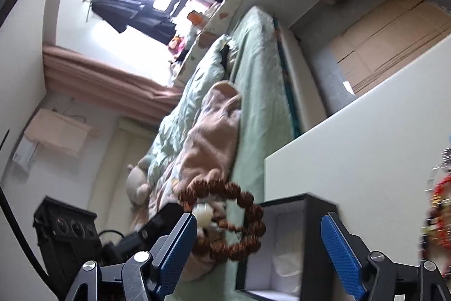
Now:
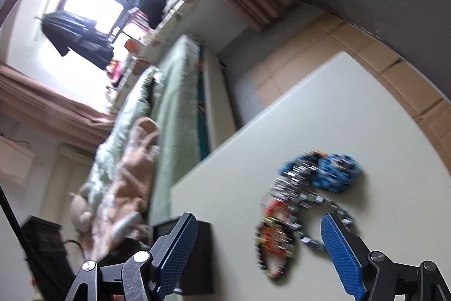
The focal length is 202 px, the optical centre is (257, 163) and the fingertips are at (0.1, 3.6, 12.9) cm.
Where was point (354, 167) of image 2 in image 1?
out of view
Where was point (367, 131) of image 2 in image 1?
out of view
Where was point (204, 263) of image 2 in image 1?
[324, 260]
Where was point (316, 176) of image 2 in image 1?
out of view
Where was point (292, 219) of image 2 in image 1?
out of view
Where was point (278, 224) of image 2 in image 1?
out of view
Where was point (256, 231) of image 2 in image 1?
[427, 217]
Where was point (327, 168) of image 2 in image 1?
out of view
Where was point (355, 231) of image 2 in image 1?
out of view
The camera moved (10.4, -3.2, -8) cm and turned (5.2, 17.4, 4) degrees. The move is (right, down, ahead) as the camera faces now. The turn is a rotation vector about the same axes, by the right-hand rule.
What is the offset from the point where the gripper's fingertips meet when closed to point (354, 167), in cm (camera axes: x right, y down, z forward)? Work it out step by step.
In image 1: out of view, so can't triangulate
Estimated depth ≈ 18.4 cm
Right of the camera ≈ 9.6 cm
Down from the camera ≈ 0.4 cm
Offset = (right, down, depth) - fingertips = (9.6, 0.4, 18.4) - (0.1, 3.6, 12.9) = (9.5, -3.2, 5.5) cm
Between the fingers? no
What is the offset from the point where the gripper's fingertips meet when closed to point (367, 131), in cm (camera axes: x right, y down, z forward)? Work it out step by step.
In image 1: out of view, so can't triangulate
Estimated depth ≈ 19.0 cm
Right of the camera ≈ 11.7 cm
Down from the camera ≈ -3.4 cm
Offset = (right, down, depth) - fingertips = (11.7, -3.4, 19.0) - (0.1, 3.6, 12.9) = (11.6, -7.0, 6.1) cm
Between the fingers? no
